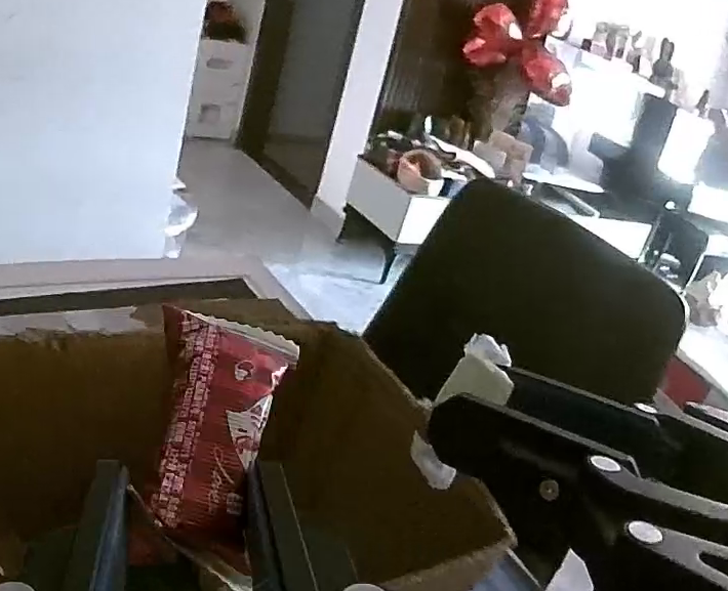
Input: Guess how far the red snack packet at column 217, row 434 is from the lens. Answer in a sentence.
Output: Its depth is about 12 centimeters.
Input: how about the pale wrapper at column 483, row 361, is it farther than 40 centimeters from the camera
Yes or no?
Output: no
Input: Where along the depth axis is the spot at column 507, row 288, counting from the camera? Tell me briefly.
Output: Somewhere near 81 centimeters.
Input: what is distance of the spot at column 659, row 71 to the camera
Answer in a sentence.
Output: That's 338 centimeters.
